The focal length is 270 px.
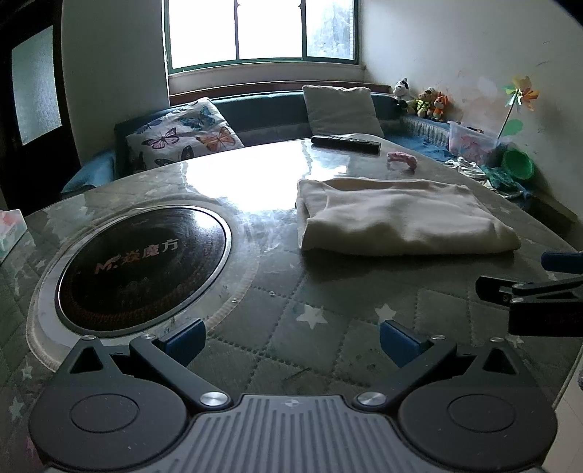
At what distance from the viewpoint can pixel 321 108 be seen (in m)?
1.780

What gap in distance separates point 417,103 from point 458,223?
7.463 feet

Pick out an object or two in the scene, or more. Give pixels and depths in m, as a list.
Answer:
- whole round black cooktop [142, 269]: 0.266 m
- table [328, 349]: 0.185 m

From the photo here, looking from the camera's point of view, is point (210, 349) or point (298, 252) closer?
point (210, 349)

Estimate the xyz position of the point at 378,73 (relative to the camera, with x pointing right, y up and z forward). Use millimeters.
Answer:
(904, 1935, 2304)

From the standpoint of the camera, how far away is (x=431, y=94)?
1.784 meters

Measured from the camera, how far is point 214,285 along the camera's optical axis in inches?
9.48

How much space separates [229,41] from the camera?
1966mm

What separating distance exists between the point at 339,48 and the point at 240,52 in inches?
44.30

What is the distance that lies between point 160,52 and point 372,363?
209.9 cm

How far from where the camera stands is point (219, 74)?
2027 millimetres

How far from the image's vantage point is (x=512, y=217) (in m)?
0.339

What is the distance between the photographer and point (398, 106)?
6.633ft

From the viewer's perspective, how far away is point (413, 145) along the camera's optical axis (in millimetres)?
1773

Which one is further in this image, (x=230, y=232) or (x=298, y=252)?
(x=230, y=232)

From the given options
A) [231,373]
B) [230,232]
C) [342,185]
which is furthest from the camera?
[342,185]

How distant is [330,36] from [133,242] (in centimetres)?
313.1

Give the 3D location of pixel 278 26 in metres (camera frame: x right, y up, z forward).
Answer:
(-0.150, 2.330, 2.015)
